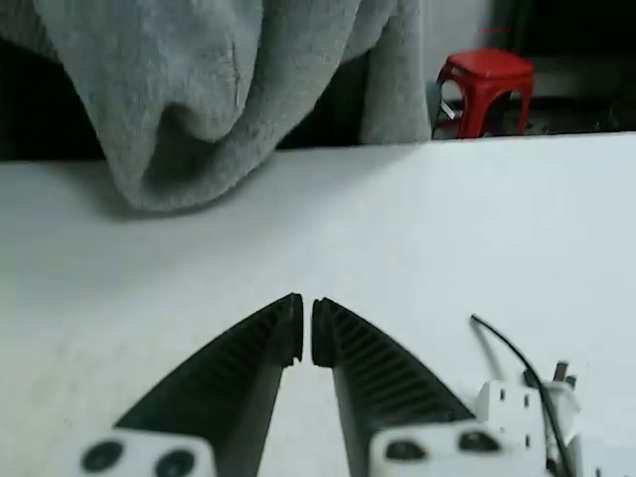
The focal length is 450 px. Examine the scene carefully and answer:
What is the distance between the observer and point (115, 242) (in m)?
0.365

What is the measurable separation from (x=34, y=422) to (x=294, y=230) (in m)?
0.212

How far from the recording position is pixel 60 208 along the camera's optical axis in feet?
1.322

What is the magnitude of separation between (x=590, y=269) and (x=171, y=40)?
317 millimetres

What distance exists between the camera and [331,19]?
0.285 m

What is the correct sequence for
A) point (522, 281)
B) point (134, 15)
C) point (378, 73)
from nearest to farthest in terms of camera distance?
point (134, 15)
point (522, 281)
point (378, 73)

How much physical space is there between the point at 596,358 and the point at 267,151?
26.3 cm

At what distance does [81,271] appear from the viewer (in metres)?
0.343

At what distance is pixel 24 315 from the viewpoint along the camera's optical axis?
0.316 metres

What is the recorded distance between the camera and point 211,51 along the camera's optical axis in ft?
0.847

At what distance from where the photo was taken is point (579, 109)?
6.503ft

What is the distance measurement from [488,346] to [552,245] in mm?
116

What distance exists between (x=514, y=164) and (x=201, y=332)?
1.065 ft

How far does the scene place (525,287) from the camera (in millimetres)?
313

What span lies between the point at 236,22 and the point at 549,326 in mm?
265

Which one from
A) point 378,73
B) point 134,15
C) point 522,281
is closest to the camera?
point 134,15

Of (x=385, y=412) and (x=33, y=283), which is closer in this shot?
(x=385, y=412)

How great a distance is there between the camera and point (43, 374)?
0.910ft

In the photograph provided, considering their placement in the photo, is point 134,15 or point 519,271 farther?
point 519,271

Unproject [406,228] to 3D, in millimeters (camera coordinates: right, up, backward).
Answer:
(77, 4, -365)

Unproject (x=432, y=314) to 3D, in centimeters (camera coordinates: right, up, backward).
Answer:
(8.0, -5.3, -29.7)

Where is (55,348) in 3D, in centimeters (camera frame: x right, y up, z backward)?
(-16.5, -7.4, -29.2)
